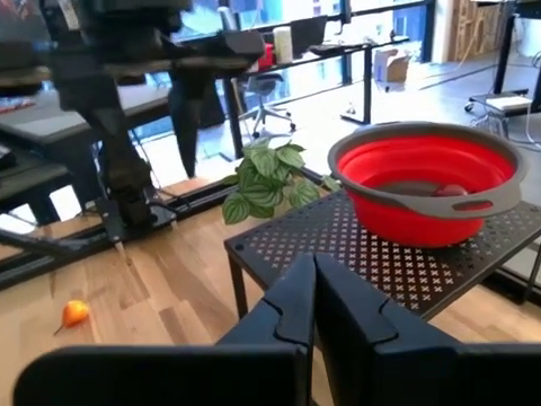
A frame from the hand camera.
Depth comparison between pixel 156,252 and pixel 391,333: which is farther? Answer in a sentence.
Of the pair pixel 156,252 and pixel 391,333, the one farther out is pixel 156,252.
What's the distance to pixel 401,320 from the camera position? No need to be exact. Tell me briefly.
The camera sees pixel 401,320 at a depth of 64 millimetres.
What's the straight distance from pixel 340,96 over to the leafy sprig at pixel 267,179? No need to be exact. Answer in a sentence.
In the real scene, pixel 340,96 and the leafy sprig at pixel 267,179 are separated by 4172 millimetres, point to point.
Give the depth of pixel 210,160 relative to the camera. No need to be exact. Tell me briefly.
The camera's distance to pixel 210,160 comes out to 3179 millimetres.
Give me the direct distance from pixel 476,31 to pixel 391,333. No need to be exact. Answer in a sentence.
The real-world distance between pixel 476,31 and pixel 391,333 is approximately 5940 millimetres.
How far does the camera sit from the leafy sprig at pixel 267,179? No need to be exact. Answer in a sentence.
Measured from the camera, the leafy sprig at pixel 267,179 is 645 millimetres away.
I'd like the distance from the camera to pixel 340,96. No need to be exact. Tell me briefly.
The depth of pixel 340,96 is 4514 millimetres.
